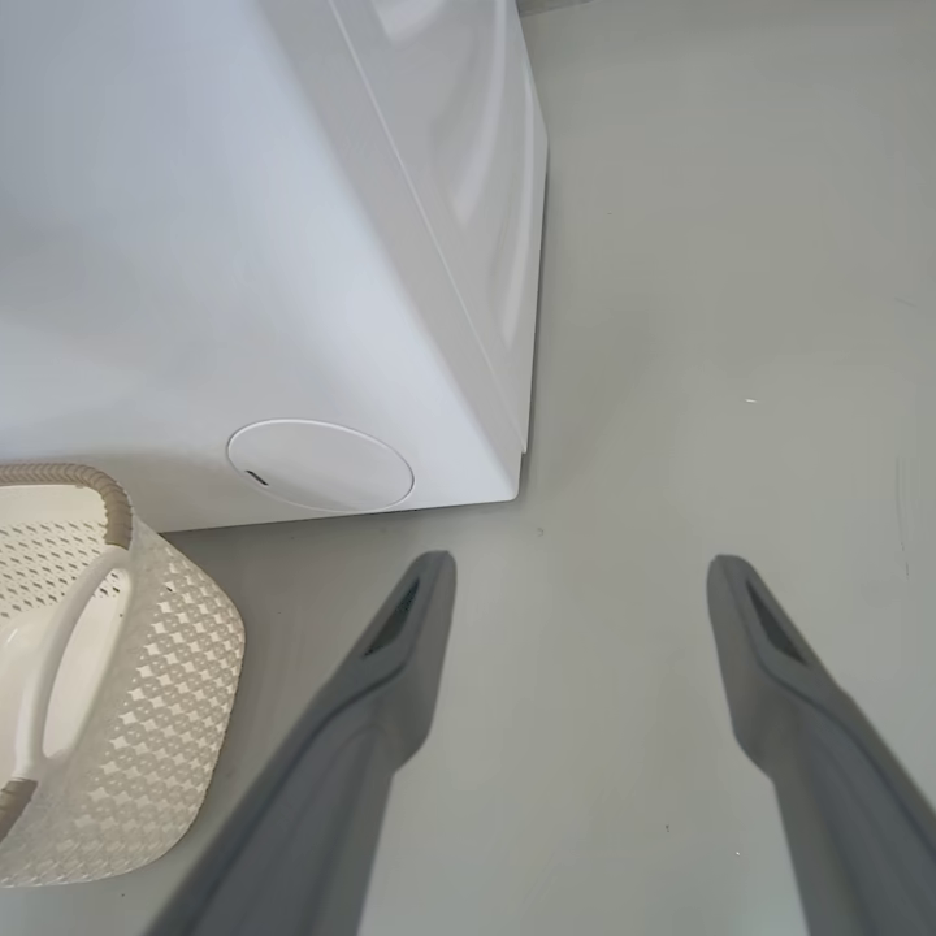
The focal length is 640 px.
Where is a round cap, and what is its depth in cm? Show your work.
Pixel: (320, 464)
Edges: (228, 448), (412, 484)
Apparent size = √((412 - 228)² + (484 - 448)²) = 187 px
True size ≈ 11.0 cm
Depth = focal length × true size / apparent size = 640 × 11.0 / 187 = 37.6 cm
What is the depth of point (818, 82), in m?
0.588
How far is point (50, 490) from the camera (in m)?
0.374
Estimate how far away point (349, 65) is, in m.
0.226
